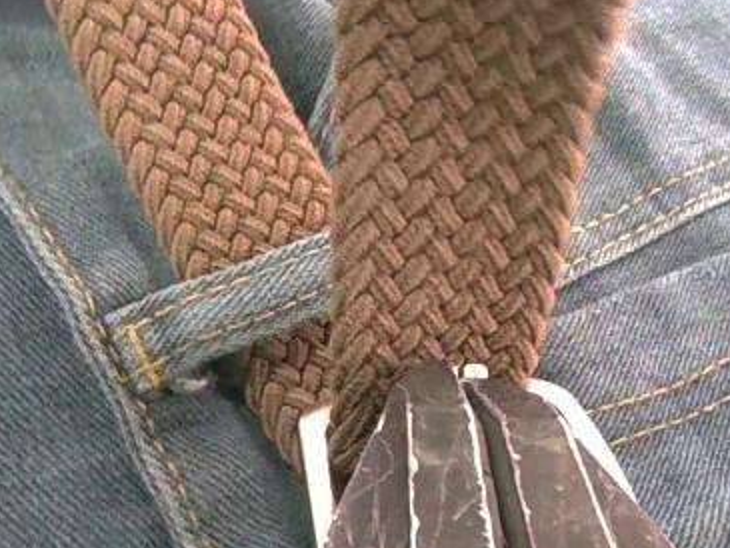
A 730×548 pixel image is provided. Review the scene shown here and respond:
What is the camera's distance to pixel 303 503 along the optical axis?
0.354 feet

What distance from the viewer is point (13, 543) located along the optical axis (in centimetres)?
10.2

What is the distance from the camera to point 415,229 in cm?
9.4

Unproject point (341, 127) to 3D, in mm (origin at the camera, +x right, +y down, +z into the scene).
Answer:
(-3, -17, 92)

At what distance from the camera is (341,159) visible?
0.093m

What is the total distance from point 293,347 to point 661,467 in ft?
0.200

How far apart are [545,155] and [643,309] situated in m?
0.060

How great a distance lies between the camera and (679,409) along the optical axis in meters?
0.128

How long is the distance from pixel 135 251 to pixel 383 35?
0.189 ft

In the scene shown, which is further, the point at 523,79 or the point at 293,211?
the point at 293,211

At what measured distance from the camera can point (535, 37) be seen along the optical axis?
86 millimetres

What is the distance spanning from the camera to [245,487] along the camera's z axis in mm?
108

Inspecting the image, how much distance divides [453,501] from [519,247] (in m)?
0.040

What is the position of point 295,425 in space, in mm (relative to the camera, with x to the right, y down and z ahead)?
(-9, 21, 108)

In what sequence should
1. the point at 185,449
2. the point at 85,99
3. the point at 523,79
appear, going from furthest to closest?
the point at 85,99 → the point at 185,449 → the point at 523,79

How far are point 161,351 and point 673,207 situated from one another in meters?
0.106

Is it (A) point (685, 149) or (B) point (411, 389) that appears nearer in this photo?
(B) point (411, 389)

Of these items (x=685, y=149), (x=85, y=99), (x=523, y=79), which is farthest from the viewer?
(x=685, y=149)

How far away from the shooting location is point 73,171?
0.435 ft

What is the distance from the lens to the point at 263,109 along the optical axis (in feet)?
0.399

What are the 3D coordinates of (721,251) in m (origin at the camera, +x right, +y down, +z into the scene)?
(0.071, -0.005, 0.153)

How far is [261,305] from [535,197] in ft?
0.133
